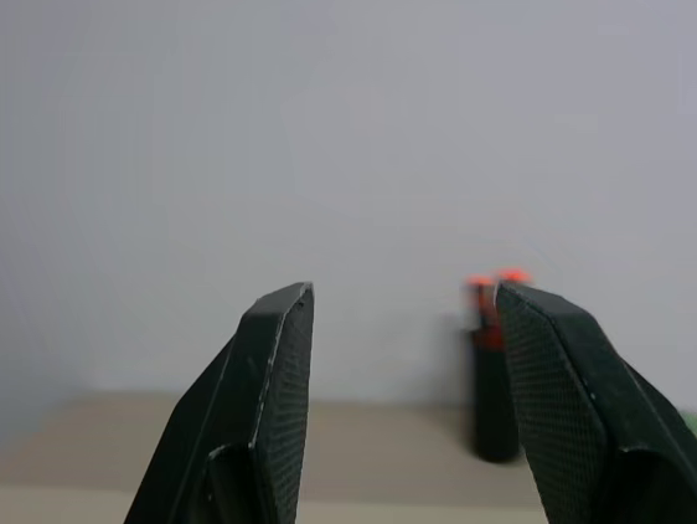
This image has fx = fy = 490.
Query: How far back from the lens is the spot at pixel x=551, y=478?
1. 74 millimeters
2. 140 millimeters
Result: 1
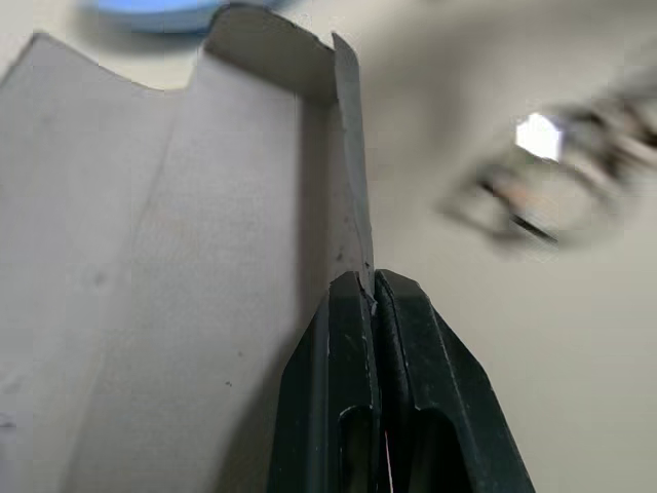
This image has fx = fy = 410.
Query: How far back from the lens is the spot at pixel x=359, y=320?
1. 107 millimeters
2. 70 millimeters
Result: 2
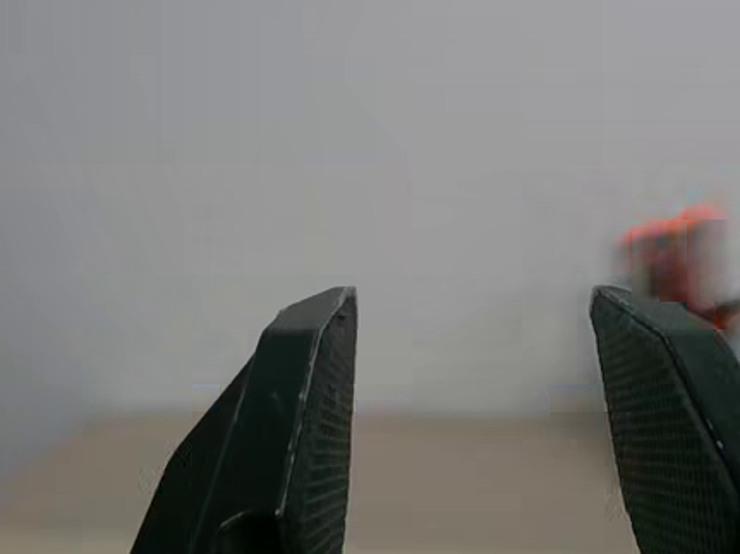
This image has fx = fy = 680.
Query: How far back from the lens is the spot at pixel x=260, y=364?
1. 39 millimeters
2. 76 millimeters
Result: 2
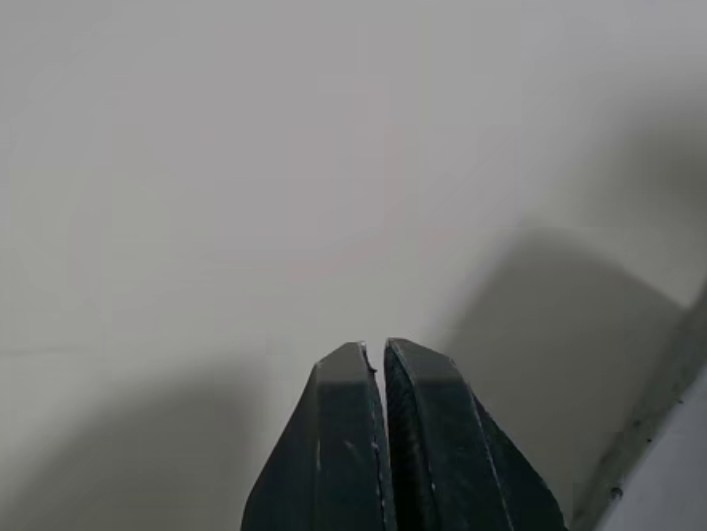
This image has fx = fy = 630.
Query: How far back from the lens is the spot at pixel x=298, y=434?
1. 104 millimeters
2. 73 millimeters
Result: 2
